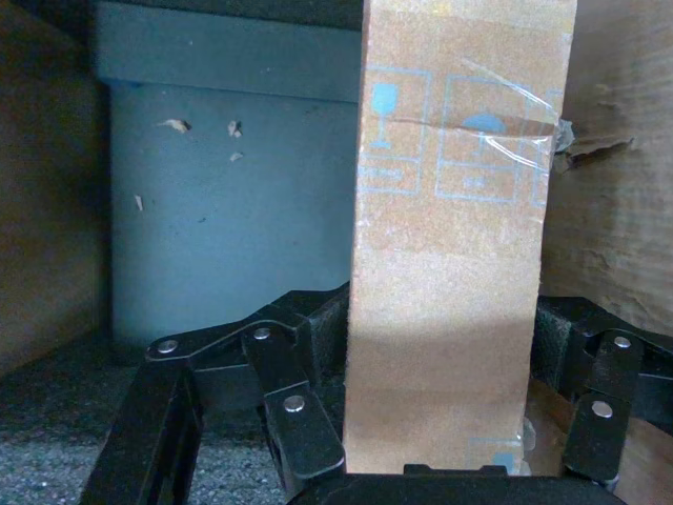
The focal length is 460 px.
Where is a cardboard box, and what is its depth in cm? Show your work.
Location: (466, 57)
Opposite edges: (356, 230), (540, 240)
Apparent size = √((540 - 356)² + (240 - 230)²) = 184 px
True size ≈ 5.0 cm
Distance = focal length × true size / apparent size = 460 × 5.0 / 184 = 12.5 cm
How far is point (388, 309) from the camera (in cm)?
12.5
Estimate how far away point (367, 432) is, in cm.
12.9
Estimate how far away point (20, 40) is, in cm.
23.7
